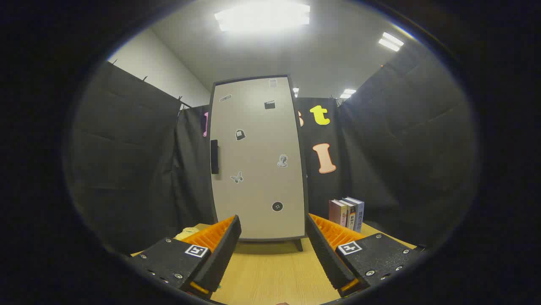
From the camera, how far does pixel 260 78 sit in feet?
1.732

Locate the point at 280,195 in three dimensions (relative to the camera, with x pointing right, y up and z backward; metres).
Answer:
(0.020, -0.159, -0.444)

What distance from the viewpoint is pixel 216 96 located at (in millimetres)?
513

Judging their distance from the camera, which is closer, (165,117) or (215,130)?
(215,130)

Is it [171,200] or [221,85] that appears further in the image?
[171,200]

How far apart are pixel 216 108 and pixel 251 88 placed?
0.178 m

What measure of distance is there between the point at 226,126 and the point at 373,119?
0.958 m

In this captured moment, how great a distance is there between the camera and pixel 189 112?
4.028 ft

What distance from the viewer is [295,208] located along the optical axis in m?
0.433

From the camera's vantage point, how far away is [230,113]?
1.638 feet

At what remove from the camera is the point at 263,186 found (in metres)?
0.451

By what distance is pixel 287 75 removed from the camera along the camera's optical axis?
531mm

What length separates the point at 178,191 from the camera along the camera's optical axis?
1.024 metres

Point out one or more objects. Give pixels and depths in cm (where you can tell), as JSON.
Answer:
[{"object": "wooden table", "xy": [274, 275]}, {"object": "dark vertical handle", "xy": [214, 156], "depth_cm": 45.8}, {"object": "tall grey cabinet", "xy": [258, 161], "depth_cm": 46.9}]

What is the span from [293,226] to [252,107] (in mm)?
532

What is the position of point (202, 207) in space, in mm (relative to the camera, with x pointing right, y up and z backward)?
(-695, -586, -1083)

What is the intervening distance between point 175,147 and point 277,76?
1.215m
